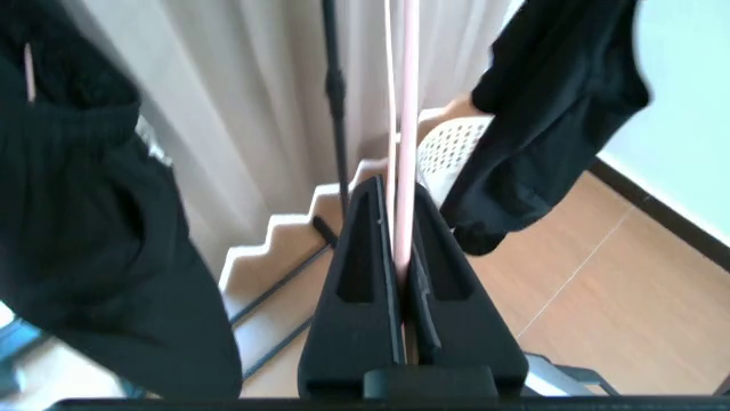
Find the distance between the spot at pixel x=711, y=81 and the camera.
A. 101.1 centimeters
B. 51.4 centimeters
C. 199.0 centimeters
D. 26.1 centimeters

A

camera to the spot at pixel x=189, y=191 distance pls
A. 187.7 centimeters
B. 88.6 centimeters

B

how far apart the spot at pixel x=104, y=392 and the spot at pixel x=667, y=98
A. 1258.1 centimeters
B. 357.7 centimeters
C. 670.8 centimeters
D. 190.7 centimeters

D

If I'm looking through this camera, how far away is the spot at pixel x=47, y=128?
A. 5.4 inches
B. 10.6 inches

B

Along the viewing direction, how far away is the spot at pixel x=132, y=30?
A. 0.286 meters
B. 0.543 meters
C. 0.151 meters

B

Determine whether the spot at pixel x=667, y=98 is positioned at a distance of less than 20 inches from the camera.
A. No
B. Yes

A

